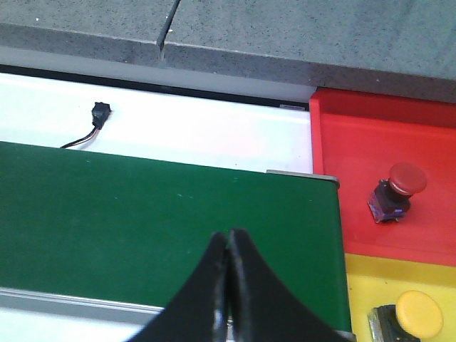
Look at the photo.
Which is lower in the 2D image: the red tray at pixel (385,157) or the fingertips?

The fingertips

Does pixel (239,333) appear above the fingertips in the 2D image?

No

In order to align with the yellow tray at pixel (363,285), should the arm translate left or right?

Right

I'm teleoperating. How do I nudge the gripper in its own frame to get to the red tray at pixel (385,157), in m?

Right 0.214 meters, then down 0.092 meters, then forward 0.362 meters

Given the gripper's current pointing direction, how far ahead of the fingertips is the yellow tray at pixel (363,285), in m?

Approximately 0.211 meters

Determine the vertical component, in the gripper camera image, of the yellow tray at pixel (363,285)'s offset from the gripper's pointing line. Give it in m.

Down 0.184 meters

